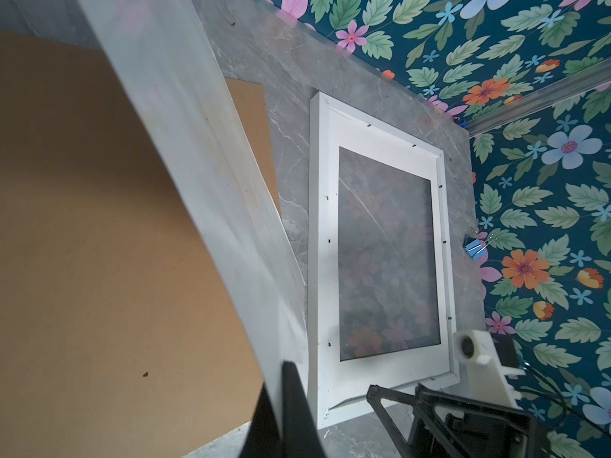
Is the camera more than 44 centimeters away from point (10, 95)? No
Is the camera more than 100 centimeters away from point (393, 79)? No
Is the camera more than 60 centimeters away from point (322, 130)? No
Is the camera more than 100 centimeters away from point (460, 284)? No
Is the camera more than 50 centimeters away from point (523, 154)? Yes
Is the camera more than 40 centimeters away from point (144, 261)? No
